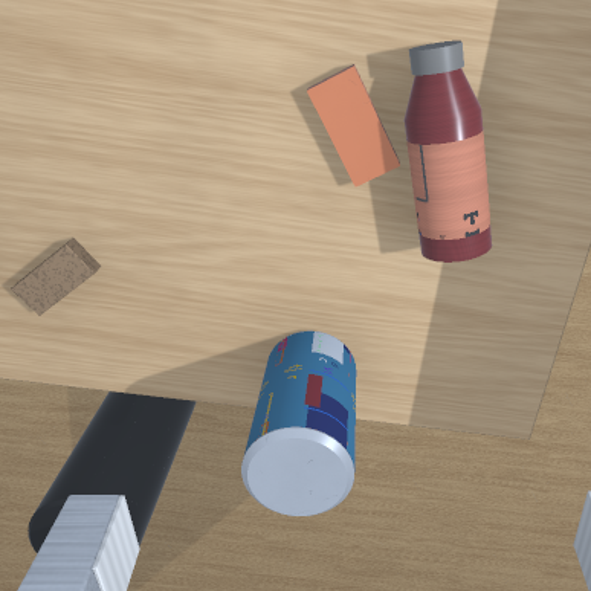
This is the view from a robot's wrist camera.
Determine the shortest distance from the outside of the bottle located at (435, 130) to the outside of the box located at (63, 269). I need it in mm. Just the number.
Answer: 218
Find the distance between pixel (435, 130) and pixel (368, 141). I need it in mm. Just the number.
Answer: 50
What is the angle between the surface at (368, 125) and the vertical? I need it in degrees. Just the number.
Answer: 89
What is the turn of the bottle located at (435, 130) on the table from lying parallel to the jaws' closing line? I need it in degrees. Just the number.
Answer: 81
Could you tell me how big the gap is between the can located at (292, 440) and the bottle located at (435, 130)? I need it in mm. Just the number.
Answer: 93
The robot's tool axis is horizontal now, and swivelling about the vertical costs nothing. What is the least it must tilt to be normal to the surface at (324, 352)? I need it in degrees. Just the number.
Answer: 0
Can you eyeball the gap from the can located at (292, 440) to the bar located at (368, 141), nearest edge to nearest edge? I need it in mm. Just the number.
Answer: 112
